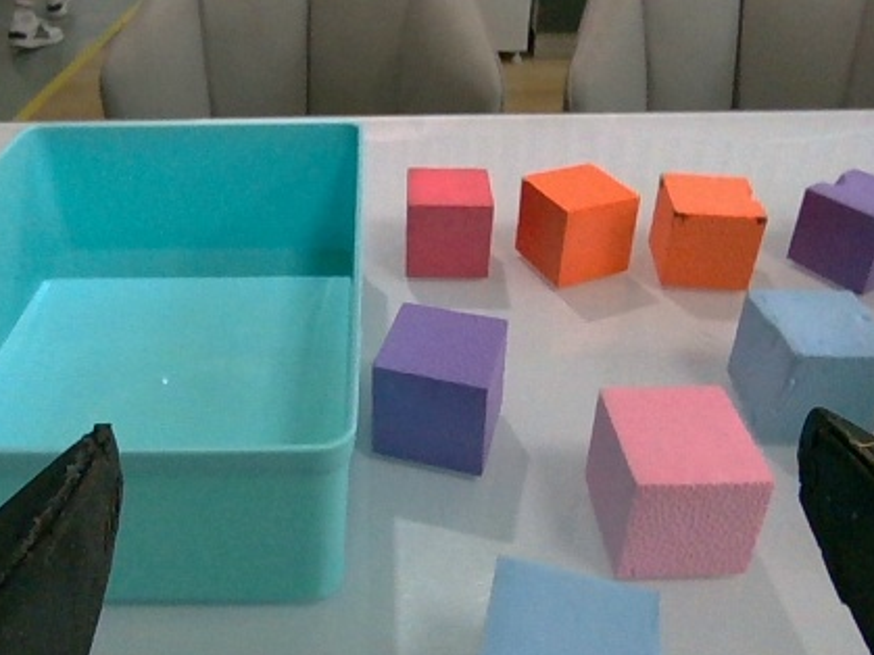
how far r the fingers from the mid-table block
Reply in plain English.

It's 389 mm.

